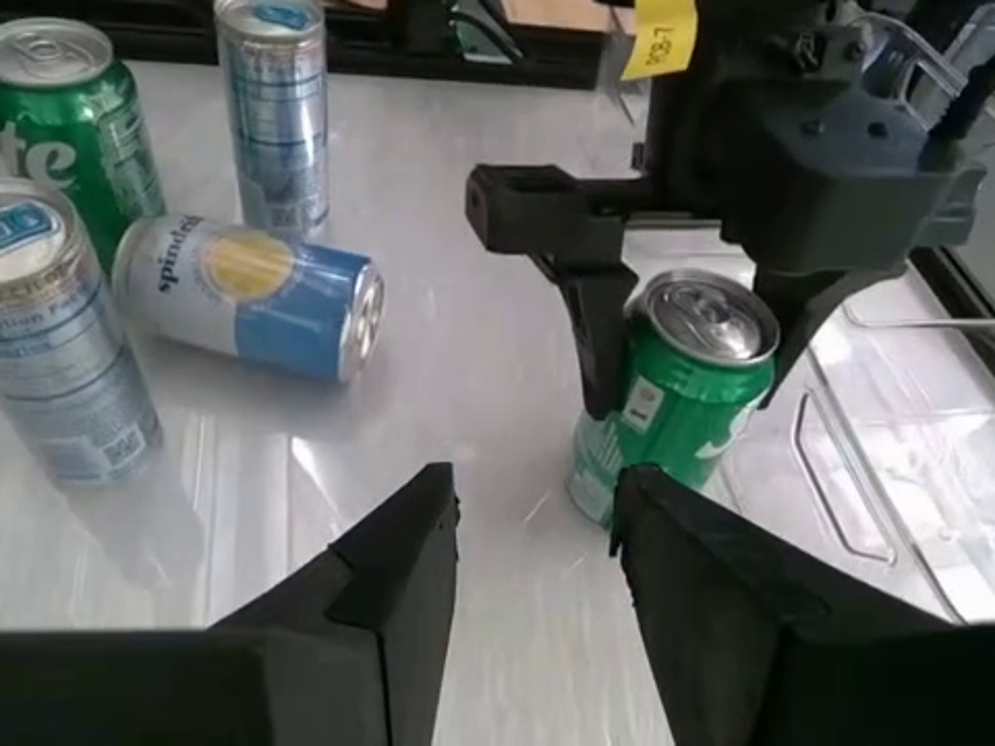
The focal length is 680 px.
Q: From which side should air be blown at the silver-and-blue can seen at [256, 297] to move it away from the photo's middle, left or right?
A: Right.
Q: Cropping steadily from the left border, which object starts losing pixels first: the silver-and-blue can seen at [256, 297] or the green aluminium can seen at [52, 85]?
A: The green aluminium can.
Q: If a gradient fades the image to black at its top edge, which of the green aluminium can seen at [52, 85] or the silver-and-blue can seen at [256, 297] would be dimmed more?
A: The green aluminium can.
